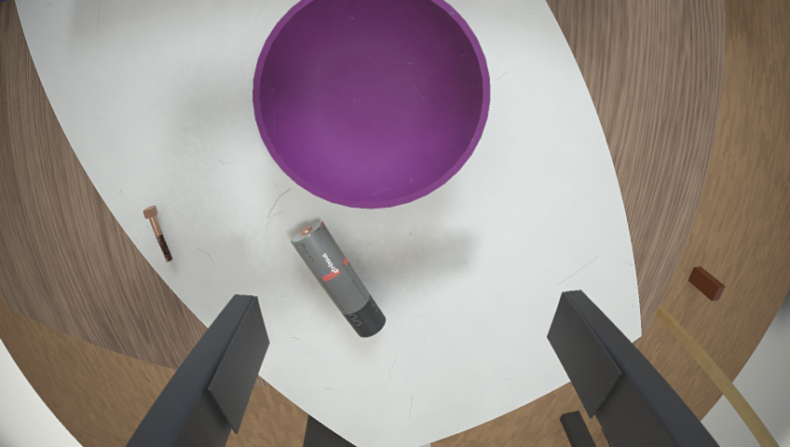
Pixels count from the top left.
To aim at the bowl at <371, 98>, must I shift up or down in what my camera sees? up
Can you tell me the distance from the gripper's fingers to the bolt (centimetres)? 15.1cm
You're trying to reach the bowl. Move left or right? left
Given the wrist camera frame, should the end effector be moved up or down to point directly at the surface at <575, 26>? up
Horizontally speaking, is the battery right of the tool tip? no
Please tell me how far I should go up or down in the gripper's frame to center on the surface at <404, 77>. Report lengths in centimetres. 7.9cm up
